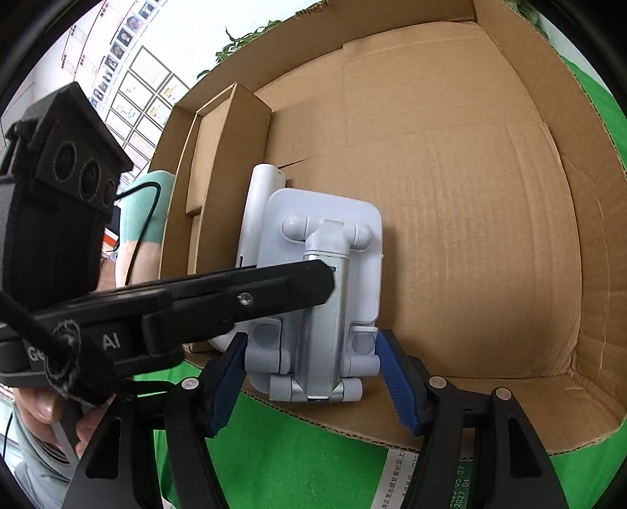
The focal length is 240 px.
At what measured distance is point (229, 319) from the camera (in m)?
0.078

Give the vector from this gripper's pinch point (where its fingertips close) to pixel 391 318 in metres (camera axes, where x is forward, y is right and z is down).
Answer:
(0.022, 0.050, -0.003)

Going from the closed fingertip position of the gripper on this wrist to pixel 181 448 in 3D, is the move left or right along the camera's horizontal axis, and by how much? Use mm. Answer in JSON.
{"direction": "left", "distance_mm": 37}

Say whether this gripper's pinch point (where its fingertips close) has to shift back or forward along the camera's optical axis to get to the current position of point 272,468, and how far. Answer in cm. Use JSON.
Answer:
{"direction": "forward", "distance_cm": 3.1}

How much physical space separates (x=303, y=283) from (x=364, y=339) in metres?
0.048

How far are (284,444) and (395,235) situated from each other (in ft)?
0.636

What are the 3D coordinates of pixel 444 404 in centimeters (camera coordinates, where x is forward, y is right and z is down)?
(6.2, 4.3, 4.5)

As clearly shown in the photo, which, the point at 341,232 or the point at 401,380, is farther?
the point at 341,232

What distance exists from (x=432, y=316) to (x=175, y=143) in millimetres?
424

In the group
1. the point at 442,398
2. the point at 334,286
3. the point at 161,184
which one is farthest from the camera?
the point at 161,184

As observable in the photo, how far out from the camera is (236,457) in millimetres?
178

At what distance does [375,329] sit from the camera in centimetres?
11.8

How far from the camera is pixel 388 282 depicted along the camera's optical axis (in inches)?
6.15

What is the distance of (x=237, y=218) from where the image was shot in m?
0.203

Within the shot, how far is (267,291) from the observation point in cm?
8.4

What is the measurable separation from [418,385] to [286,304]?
0.058 m

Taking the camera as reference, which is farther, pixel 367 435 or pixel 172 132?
pixel 172 132

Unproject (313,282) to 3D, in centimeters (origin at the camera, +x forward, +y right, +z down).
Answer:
(9.6, 0.0, 0.6)

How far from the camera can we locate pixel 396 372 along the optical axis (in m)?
0.088

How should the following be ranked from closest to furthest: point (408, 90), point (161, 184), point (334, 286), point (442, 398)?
point (442, 398), point (334, 286), point (408, 90), point (161, 184)

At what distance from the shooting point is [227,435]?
19.6cm

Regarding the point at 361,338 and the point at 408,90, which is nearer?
the point at 361,338

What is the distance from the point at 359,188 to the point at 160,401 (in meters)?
0.182

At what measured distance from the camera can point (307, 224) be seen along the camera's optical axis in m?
0.116

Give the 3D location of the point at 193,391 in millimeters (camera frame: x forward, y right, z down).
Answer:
(69, -42, 43)

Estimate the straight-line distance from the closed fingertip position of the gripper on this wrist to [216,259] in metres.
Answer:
0.108

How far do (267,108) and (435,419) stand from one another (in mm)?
316
